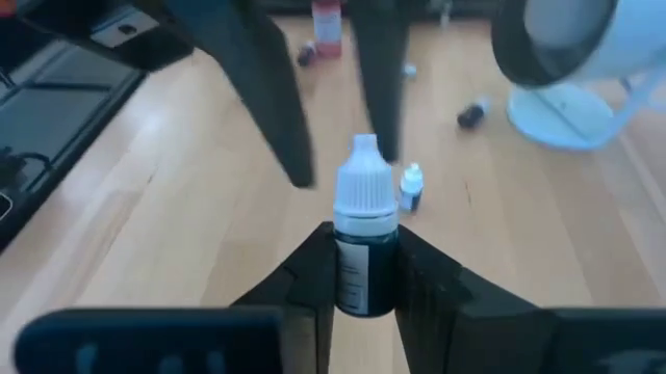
distance camera the white-capped food coloring bottle near (364, 241)
Use inches. Return JSON. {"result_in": 3.6}
distance camera the spot at (623, 256)
Use inches. Return JSON. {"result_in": 10.3}
distance camera the spot at (30, 283)
Use inches. Return JSON. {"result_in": 10.5}
distance camera the spot at (204, 158)
Use inches. Return JSON. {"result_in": 13.7}
distance camera the spot at (599, 94)
Use inches. Return JSON. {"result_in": 15.1}
distance camera the spot at (22, 216)
Use inches. Return JSON. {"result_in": 12.0}
What's the length of the vector from the spot at (22, 216) to the white-capped food coloring bottle near (364, 241) (inches)? Return JSON. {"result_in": 14.2}
